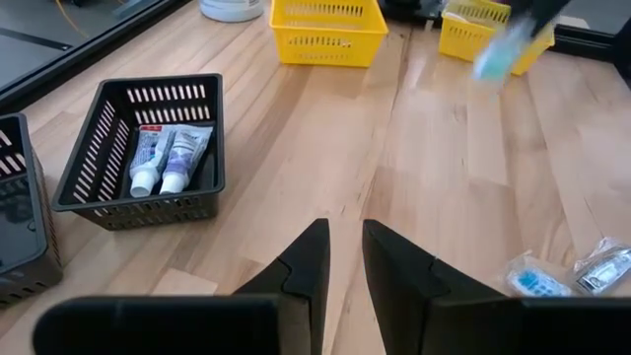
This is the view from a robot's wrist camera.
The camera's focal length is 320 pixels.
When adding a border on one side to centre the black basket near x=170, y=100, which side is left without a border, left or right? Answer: Right.
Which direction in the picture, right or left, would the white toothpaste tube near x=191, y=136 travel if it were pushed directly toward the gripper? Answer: Right.
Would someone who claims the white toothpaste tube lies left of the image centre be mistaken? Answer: No.
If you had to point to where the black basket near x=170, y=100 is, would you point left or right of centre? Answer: Left.
